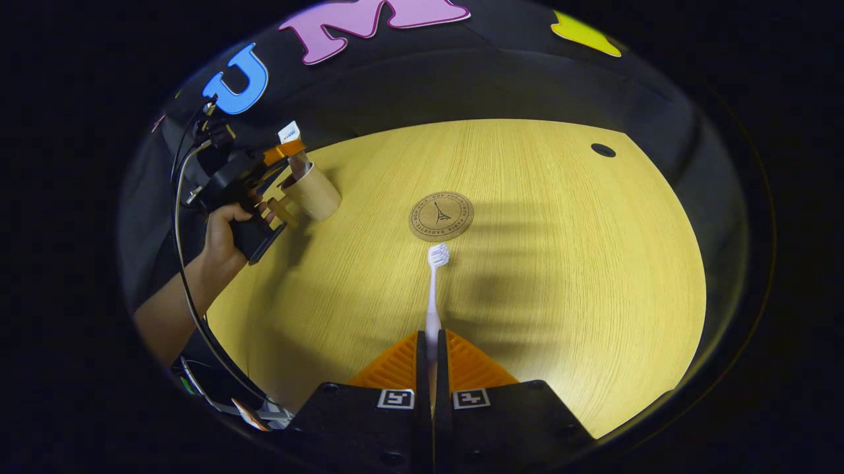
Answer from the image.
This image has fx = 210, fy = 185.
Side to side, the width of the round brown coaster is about 3.8 in.
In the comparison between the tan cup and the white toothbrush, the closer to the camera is the white toothbrush.
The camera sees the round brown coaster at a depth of 12.1 in.
